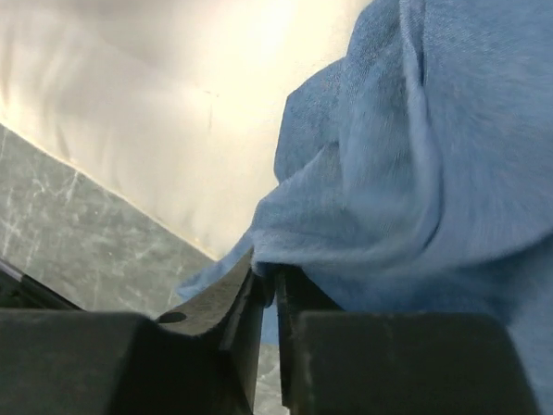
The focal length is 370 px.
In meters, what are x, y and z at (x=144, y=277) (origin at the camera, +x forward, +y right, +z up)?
(0.352, -0.128, -0.067)

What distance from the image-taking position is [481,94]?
0.12 meters

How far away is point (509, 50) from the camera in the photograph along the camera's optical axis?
4.42 inches

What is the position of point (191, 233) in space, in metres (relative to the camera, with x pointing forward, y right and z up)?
(0.212, -0.049, -0.015)

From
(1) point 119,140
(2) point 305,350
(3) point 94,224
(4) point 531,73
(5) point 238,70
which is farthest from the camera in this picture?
(3) point 94,224

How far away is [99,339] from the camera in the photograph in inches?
1.28

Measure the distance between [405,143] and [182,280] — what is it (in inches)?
10.19

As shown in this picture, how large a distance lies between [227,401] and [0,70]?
26.2cm

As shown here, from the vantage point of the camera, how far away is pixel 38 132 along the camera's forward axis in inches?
9.10

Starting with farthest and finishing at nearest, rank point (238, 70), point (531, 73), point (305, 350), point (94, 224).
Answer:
point (94, 224), point (238, 70), point (531, 73), point (305, 350)

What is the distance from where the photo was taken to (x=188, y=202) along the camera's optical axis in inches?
8.12

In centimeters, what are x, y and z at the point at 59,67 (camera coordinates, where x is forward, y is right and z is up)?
(21.2, -12.7, 8.2)

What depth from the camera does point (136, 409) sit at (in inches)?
1.19

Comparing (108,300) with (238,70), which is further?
(108,300)

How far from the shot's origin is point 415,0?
0.12 metres

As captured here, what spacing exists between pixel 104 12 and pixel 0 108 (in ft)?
0.34

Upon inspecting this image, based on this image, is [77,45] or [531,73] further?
[77,45]

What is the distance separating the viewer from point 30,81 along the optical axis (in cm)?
22.3

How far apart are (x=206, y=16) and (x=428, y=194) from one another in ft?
0.46

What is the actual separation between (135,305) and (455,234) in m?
0.33

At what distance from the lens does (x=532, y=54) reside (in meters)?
0.11

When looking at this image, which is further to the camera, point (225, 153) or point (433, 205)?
point (225, 153)

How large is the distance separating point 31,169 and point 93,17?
29.4 centimetres
